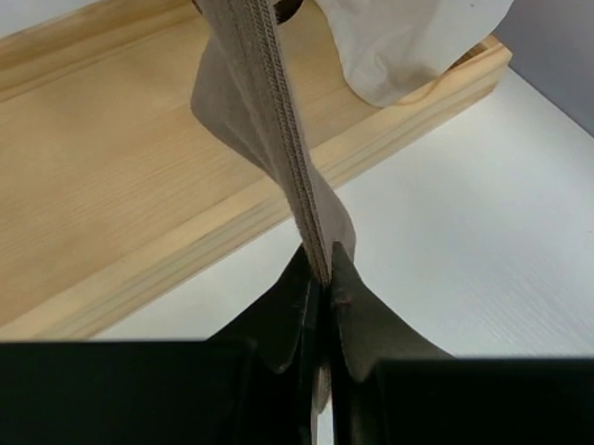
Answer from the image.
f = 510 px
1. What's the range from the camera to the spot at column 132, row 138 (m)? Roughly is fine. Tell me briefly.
Around 0.42 meters.
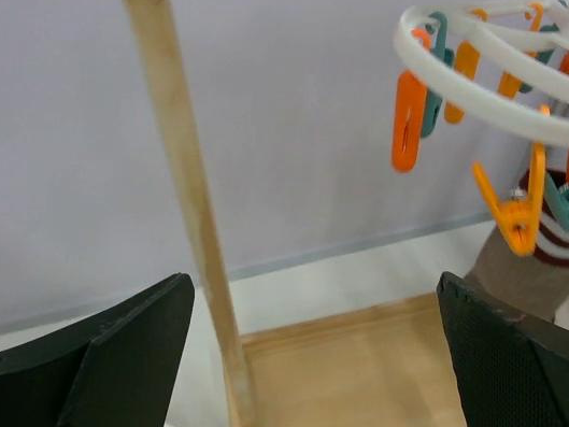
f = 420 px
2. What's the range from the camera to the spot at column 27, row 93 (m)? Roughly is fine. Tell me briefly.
Around 0.50 meters.
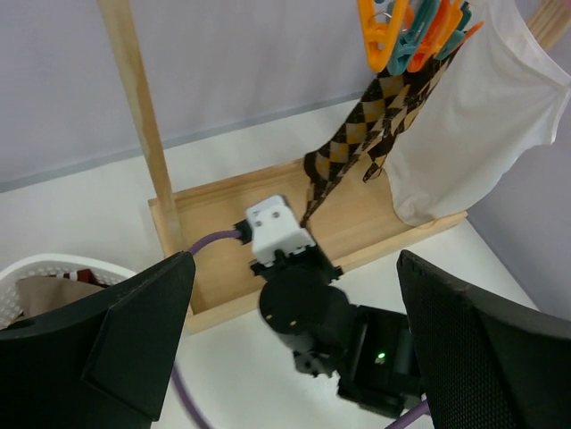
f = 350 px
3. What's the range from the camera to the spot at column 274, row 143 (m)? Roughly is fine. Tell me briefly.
Around 0.78 meters.
